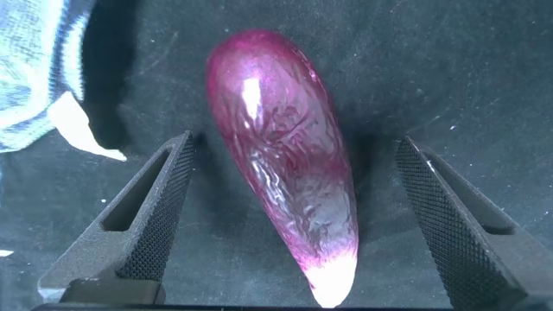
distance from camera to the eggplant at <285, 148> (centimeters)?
The range from the camera to the eggplant at <285, 148> is 9.3 centimeters.

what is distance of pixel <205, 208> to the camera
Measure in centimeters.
The distance from the camera to pixel <205, 208> is 14.7 centimeters.

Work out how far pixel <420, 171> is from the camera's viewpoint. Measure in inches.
The camera is separated from pixel <420, 171> by 4.3 inches.

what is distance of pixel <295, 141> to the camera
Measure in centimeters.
Looking through the camera, pixel <295, 141> is about 9.3 centimeters away.

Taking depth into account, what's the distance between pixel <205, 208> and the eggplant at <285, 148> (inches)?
As the crow flies, pixel <205, 208> to the eggplant at <285, 148> is 2.9 inches.

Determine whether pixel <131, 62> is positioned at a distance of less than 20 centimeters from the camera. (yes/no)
Yes

